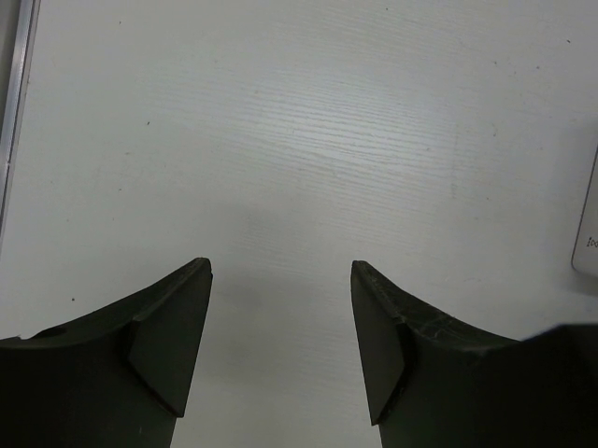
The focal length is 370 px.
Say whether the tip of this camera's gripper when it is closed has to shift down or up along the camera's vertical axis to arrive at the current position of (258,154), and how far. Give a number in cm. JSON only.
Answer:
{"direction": "up", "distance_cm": 7.9}

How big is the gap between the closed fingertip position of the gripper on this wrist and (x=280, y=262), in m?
0.170

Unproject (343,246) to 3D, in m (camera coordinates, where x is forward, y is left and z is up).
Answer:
(0.318, -0.044, -0.017)

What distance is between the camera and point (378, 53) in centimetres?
30.8

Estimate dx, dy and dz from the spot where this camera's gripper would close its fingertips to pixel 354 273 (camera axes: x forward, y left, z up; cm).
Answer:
(-1.1, -2.9, 0.0)

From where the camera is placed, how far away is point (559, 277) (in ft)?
1.061

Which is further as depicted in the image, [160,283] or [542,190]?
[542,190]

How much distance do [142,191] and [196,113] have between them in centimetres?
8.1

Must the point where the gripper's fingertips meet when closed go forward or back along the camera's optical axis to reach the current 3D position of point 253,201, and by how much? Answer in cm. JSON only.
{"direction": "forward", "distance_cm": 16.5}

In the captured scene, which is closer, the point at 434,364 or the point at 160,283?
the point at 434,364

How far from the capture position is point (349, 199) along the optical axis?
1.036 feet

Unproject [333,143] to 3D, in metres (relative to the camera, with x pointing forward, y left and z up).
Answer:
(0.313, -0.035, 0.072)

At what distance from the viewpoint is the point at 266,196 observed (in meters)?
0.315

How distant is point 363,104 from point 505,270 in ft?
0.633

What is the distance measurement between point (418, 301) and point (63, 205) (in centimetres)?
31.8

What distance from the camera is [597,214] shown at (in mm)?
305

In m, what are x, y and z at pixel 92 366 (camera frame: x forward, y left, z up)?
(0.065, 0.036, -0.025)

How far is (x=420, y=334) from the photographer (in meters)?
0.073

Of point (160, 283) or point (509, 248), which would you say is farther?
point (509, 248)

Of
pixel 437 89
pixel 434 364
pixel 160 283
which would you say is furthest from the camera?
pixel 437 89

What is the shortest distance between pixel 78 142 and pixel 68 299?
0.136 m

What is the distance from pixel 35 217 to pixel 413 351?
13.67 inches

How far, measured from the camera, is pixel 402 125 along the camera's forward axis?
31.3cm

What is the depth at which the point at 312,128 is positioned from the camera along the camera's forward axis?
1.022 ft

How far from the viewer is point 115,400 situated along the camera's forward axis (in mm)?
73

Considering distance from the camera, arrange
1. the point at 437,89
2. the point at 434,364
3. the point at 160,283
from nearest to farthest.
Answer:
the point at 434,364 → the point at 160,283 → the point at 437,89
